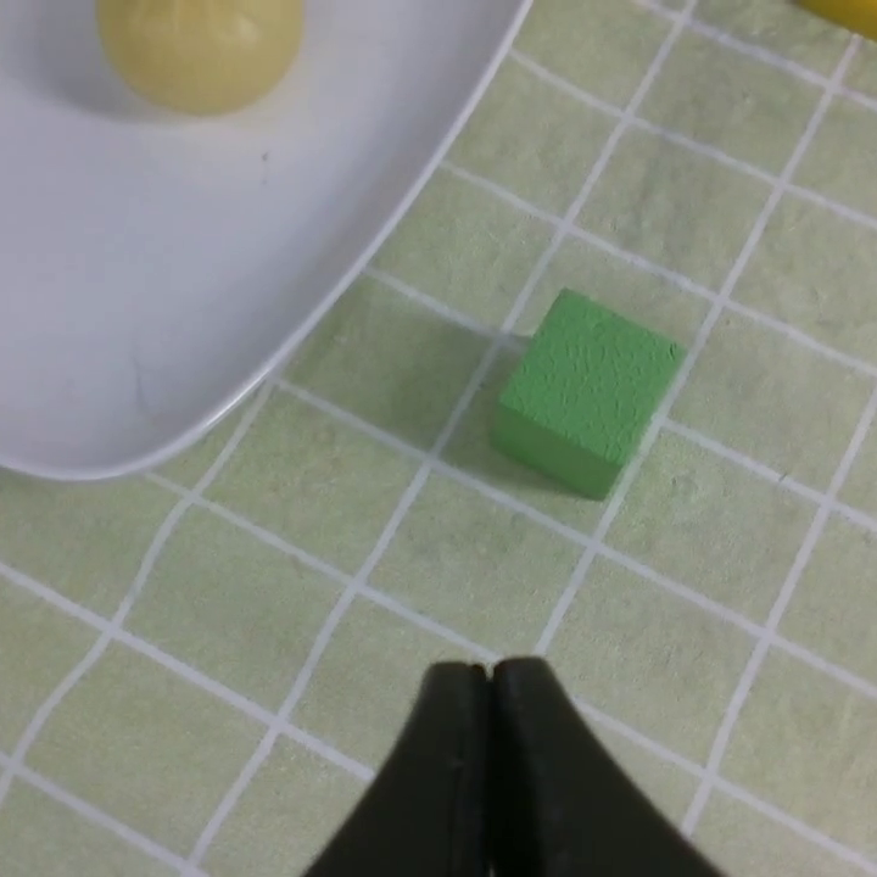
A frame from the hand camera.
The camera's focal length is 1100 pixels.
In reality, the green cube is 1.3in wide.
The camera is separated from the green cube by 10.3in.
